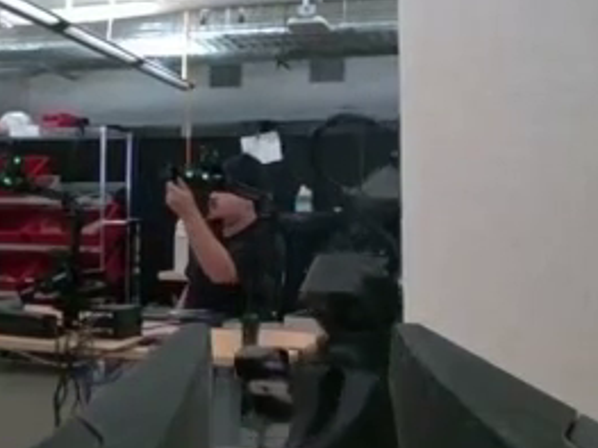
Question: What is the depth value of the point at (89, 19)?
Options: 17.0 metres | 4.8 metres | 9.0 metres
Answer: 4.8 metres

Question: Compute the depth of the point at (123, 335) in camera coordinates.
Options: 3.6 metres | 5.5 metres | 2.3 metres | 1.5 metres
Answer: 2.3 metres

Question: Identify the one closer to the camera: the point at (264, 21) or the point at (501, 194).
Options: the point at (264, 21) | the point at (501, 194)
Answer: the point at (501, 194)

